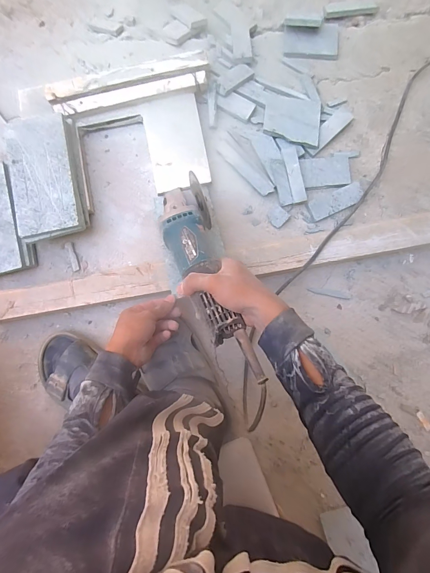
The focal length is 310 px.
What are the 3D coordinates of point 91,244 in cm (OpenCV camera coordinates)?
(-22.7, -7.7, 57.4)

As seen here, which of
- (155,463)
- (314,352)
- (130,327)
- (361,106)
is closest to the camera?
(155,463)

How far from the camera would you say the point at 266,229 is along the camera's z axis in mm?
566

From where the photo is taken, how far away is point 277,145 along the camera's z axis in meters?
0.565

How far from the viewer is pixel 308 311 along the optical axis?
55.1cm

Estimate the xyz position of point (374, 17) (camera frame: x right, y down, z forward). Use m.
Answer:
(0.329, -0.554, 0.645)

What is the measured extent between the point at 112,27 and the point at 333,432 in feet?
2.762

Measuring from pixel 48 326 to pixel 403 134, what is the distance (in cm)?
73.4

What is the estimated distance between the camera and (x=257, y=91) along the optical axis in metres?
0.586

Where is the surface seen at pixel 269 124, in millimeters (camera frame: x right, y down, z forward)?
(99, -295, 569)

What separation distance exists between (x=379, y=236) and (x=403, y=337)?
0.179 metres

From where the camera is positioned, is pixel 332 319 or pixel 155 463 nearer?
pixel 155 463

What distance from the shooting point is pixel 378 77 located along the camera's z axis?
23.47 inches

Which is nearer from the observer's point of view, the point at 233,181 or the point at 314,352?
the point at 314,352

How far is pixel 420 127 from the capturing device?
0.582 metres

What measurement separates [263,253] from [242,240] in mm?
58

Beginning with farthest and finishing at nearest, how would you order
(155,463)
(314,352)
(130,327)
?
1. (130,327)
2. (314,352)
3. (155,463)

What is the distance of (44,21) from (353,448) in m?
0.978

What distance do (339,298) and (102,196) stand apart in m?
0.470

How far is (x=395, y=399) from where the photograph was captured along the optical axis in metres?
0.534

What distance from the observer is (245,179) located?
570mm

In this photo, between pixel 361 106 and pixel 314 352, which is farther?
pixel 361 106

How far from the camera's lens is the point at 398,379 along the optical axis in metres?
0.536
